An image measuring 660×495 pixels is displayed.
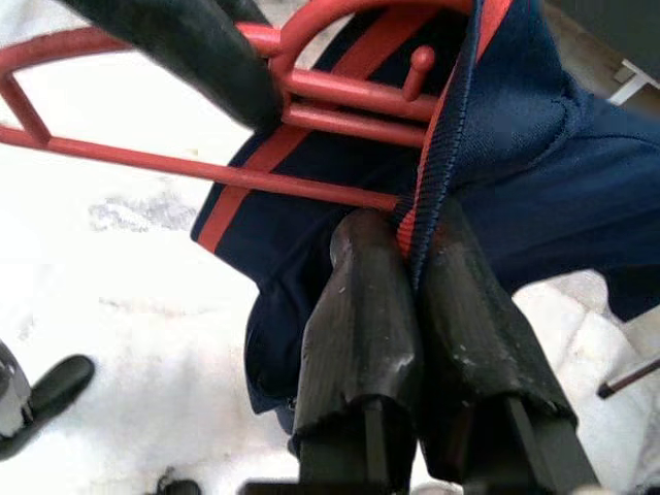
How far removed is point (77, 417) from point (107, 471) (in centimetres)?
10.0

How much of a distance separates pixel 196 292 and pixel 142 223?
180mm

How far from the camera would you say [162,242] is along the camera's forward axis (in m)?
0.819

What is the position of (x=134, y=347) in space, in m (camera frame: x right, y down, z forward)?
(-0.353, 0.188, 0.737)

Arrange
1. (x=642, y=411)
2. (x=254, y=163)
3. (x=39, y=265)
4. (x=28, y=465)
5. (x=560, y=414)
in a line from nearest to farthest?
(x=560, y=414) → (x=254, y=163) → (x=28, y=465) → (x=39, y=265) → (x=642, y=411)

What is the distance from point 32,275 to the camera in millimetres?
747

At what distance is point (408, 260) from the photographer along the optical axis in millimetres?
67

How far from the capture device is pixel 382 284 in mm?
60

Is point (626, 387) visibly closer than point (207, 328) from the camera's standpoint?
No

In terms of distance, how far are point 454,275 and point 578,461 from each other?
0.035 m

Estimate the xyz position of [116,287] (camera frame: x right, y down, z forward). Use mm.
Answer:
(-403, 85, 769)

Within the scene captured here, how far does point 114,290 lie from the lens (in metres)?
0.767

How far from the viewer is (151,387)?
718 millimetres

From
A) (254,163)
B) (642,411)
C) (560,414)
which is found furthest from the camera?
(642,411)

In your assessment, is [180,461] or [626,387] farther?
[626,387]

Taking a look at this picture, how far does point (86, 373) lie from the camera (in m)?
0.674

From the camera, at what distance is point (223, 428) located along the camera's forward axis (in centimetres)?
72.1

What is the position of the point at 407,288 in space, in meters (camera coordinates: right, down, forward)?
(0.011, 0.007, 0.062)

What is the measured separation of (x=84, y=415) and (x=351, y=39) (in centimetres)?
78.2

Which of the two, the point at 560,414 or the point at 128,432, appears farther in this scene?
the point at 128,432

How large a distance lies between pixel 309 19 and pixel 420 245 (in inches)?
2.43

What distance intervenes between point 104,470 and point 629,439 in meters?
1.045

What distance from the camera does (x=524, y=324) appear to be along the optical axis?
0.061 meters
